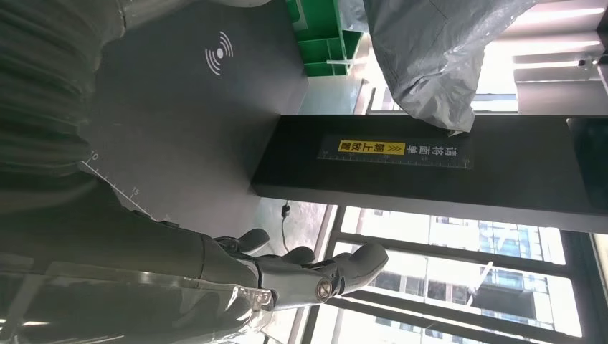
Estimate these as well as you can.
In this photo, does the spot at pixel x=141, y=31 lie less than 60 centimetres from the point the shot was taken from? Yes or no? yes
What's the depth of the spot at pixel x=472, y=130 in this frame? 38.7 centimetres
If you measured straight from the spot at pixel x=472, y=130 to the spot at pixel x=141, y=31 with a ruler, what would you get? 38.0 centimetres
